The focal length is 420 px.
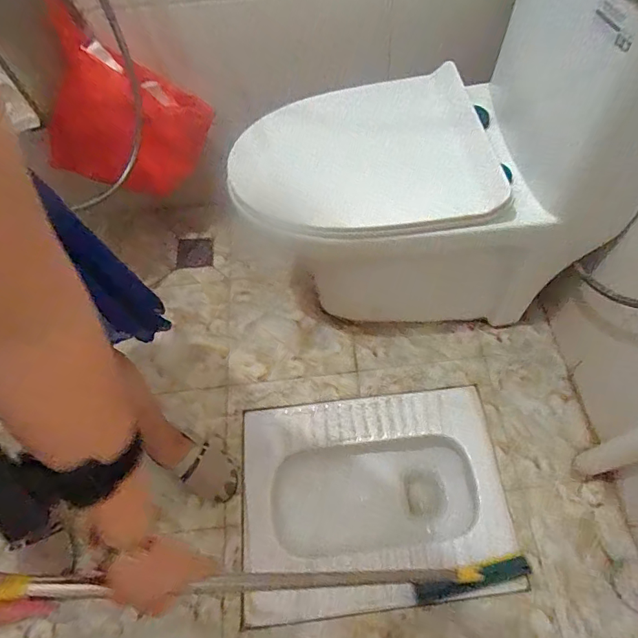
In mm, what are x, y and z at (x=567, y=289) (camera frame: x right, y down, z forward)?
(525, -61, 853)

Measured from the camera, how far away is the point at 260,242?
45.12 inches

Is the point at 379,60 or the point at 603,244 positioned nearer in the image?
the point at 603,244

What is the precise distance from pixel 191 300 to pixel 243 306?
13.7 centimetres

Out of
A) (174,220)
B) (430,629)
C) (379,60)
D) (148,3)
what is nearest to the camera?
(430,629)

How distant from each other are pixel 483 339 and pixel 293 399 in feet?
1.544

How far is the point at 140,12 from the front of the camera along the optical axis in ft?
2.804

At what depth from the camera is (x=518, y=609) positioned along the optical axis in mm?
709

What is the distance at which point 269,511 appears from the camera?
2.813 ft

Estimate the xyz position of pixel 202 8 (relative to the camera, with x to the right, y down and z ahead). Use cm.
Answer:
(-23.7, -63.9, 94.5)

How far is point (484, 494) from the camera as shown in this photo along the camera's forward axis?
824 millimetres

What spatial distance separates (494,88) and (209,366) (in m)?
0.858

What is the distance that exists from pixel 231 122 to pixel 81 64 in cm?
36.3

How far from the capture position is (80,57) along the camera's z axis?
0.814 m

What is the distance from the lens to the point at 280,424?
93.5cm

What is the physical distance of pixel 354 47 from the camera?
1.039m

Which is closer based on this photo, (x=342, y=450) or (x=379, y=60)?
(x=342, y=450)

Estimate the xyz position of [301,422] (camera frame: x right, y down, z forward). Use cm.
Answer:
(-3.6, 22.9, 93.1)

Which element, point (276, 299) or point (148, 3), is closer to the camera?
point (148, 3)

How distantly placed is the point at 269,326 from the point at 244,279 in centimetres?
15.5

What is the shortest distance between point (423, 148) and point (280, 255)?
0.445m

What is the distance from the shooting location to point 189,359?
1.028 metres

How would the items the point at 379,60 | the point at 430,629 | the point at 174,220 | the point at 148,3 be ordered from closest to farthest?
1. the point at 430,629
2. the point at 148,3
3. the point at 379,60
4. the point at 174,220
